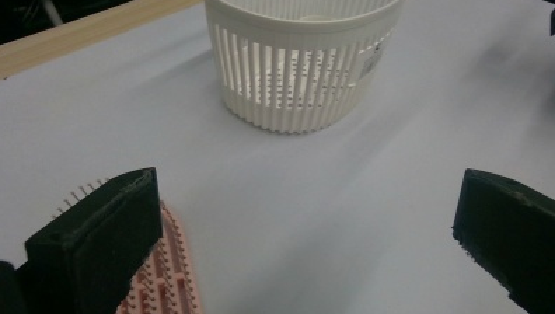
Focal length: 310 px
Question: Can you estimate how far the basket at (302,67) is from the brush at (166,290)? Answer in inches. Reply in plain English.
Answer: Roughly 6.0 inches.

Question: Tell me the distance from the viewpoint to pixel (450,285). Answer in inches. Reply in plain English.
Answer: Close to 7.4 inches.

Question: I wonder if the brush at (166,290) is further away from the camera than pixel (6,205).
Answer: Nope.

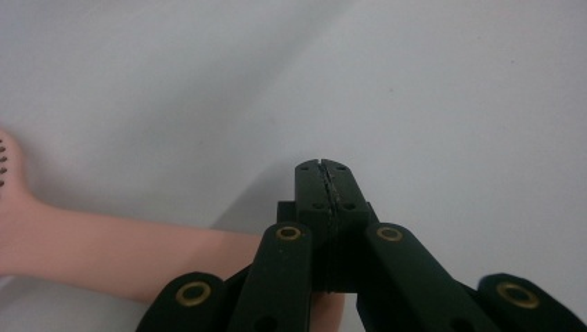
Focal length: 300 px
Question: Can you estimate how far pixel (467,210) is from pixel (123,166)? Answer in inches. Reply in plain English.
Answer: Roughly 5.8 inches.

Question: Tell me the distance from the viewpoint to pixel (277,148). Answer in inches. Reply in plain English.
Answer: Close to 5.1 inches.

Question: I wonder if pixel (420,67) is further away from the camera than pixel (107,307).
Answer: Yep.

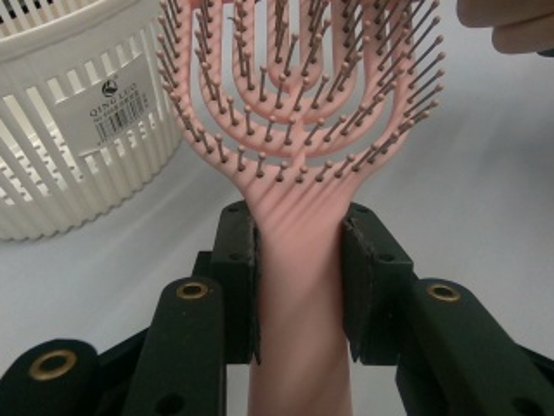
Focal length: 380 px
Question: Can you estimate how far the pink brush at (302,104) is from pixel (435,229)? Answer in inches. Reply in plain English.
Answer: Roughly 5.8 inches.

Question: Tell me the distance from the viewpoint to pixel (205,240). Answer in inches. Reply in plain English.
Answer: Close to 7.8 inches.

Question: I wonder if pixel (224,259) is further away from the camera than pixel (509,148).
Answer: Nope.

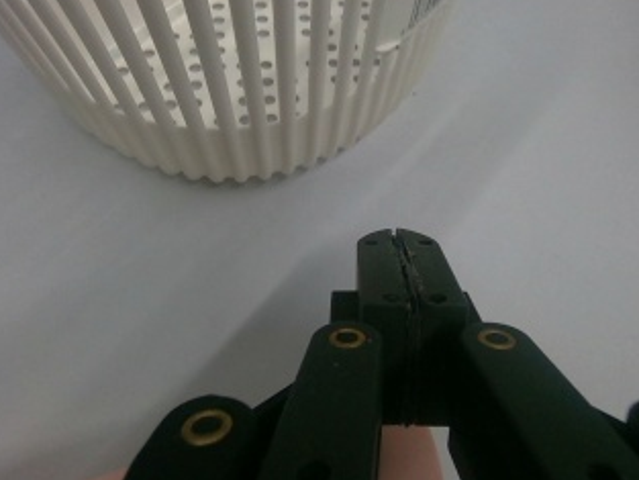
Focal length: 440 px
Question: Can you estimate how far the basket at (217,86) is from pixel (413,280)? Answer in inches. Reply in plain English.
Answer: Roughly 2.4 inches.

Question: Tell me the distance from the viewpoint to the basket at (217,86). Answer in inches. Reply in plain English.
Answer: Close to 4.0 inches.

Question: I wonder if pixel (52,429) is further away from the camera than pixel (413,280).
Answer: Yep.

